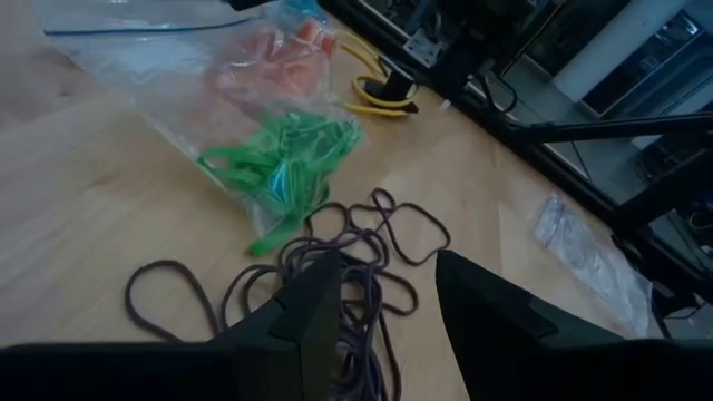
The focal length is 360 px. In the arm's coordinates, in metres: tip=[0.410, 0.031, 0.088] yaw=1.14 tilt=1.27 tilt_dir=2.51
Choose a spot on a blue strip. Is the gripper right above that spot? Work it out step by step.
Blue strip: pixel (236, 22)
Where the gripper would land: (276, 376)
Error right in the image ≈ -0.097 m
Error up in the image ≈ 0.235 m
Image right, in the arm's axes = (cos(yaw), sin(yaw)) = (cos(1.14), sin(1.14)) = (0.418, 0.909)
Image up, in the arm's axes = (-sin(yaw), cos(yaw)) = (-0.909, 0.418)
Move = error right × image right + error up × image up = -0.097 × (0.418, 0.909) + 0.235 × (-0.909, 0.418) = (-0.254, 0.010) m
Goal = tip + move = (0.410, 0.031) + (-0.254, 0.010) = (0.156, 0.041) m
Length of the move = √((-0.254)² + 0.010²) = 0.254 m
Lined up (within 0.02 m)? 0.254 ≥ 0.02, so no
